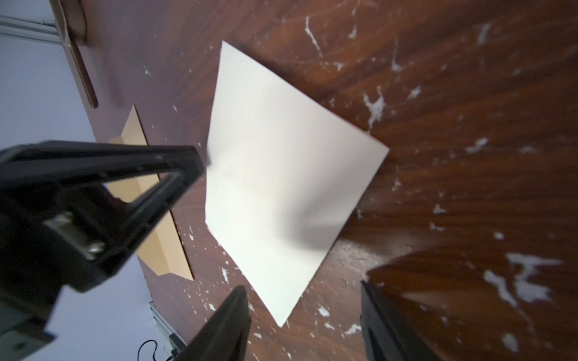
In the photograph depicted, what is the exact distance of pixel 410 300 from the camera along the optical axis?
87mm

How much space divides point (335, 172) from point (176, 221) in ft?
0.739

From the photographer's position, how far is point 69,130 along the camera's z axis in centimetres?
55.5

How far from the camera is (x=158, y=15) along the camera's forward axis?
0.187 m

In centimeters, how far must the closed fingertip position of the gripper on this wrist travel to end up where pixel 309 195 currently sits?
4.6

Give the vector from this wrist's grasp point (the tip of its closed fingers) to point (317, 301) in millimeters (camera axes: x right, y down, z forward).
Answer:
(14, 17, 26)

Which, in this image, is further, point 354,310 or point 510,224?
point 354,310

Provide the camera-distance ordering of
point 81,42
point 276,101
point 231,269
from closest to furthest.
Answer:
point 276,101
point 231,269
point 81,42

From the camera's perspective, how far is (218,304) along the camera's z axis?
0.209 meters

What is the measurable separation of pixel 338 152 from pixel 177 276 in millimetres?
294

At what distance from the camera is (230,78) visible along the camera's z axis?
0.132 m

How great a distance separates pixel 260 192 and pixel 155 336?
0.834 metres

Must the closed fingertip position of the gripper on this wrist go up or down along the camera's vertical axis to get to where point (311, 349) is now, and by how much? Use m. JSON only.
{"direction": "down", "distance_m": 0.052}

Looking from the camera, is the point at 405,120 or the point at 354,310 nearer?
the point at 405,120

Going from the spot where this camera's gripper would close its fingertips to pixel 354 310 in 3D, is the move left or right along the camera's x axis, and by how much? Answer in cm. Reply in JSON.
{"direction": "right", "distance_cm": 3.1}

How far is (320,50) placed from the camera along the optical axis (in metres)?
0.093

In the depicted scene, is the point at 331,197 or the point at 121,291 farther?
the point at 121,291

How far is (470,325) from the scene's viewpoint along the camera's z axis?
76mm

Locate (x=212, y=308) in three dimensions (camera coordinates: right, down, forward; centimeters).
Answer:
(-8.9, 13.0, 22.2)

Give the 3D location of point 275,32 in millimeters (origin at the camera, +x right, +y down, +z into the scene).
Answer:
(-10, -74, 107)

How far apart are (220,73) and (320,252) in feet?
0.414

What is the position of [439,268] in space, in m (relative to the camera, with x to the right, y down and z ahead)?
(0.057, 0.032, 0.078)

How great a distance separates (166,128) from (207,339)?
8.25 inches

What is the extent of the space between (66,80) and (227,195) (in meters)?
0.748

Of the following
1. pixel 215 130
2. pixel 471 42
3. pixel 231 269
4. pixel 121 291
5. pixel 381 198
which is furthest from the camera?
pixel 121 291

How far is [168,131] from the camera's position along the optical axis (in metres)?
0.212

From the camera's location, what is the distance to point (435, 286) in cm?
8.0
